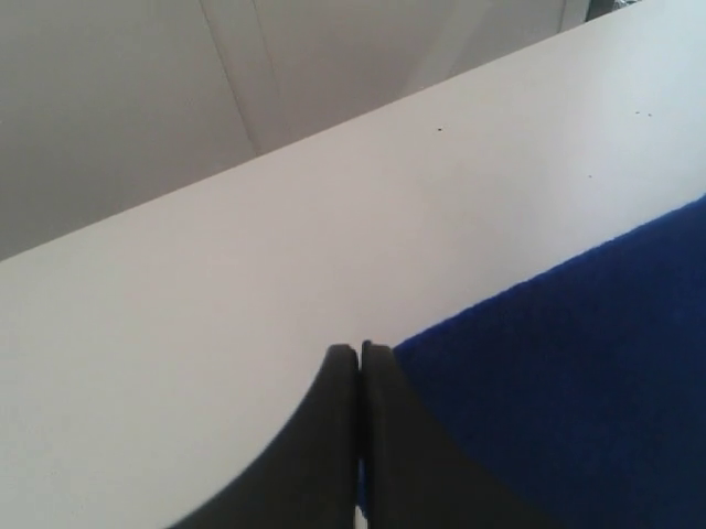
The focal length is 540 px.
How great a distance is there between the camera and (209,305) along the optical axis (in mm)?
289

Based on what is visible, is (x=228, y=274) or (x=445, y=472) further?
(x=228, y=274)

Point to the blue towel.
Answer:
(574, 365)

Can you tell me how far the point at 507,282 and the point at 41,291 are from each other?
0.257 m

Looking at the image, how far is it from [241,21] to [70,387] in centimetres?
46.7

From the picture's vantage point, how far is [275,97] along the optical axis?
70.3 cm

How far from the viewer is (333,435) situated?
8.0 cm

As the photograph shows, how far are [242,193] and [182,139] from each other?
13.95 inches

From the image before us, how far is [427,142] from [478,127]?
3.5 centimetres

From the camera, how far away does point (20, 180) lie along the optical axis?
22.28 inches

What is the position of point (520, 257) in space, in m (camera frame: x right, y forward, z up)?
(0.089, 0.286, -0.009)

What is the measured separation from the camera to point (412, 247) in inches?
11.72

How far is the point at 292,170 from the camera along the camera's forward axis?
0.346 meters

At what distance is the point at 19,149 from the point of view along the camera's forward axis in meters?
0.546

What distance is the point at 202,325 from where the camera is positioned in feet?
0.926

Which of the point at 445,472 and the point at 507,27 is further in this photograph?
the point at 507,27

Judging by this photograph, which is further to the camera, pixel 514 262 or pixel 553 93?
pixel 553 93

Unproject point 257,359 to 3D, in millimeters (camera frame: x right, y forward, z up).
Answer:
(-46, 267, -59)
